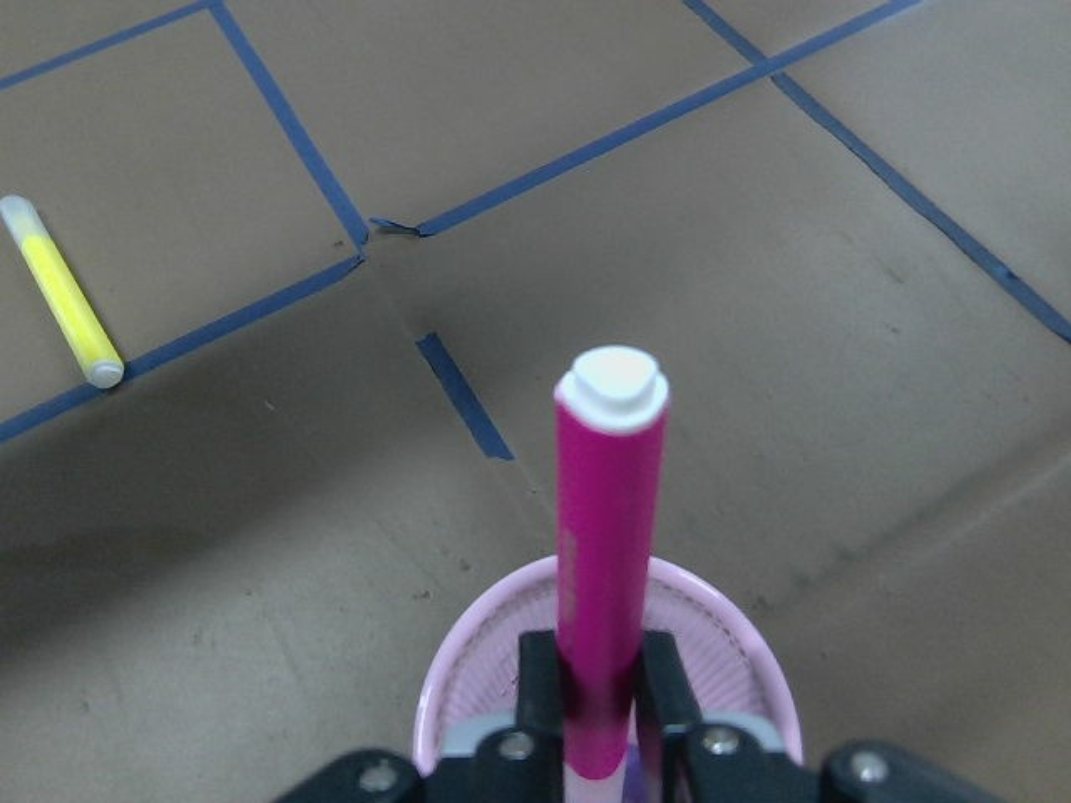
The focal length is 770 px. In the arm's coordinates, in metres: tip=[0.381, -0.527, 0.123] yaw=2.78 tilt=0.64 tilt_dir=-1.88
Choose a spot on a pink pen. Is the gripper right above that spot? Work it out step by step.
Pink pen: at (606, 554)
Spot straight below the gripper: (597, 687)
Error right in the image ≈ 0.002 m
Error up in the image ≈ 0.009 m
Image right, in the arm's axes = (cos(yaw), sin(yaw)) = (cos(2.78), sin(2.78)) = (-0.935, 0.354)
Image up, in the arm's axes = (-sin(yaw), cos(yaw)) = (-0.354, -0.935)
Move = error right · image right + error up · image up = 0.002 · (-0.935, 0.354) + 0.009 · (-0.354, -0.935) = (-0.005, -0.008) m
Goal = tip + move = (0.381, -0.527) + (-0.005, -0.008) = (0.376, -0.535) m
Length of the move = √((-0.005)² + (-0.008)²) = 0.009 m
Lined up (within 0.02 m)? 0.009 < 0.02, so yes
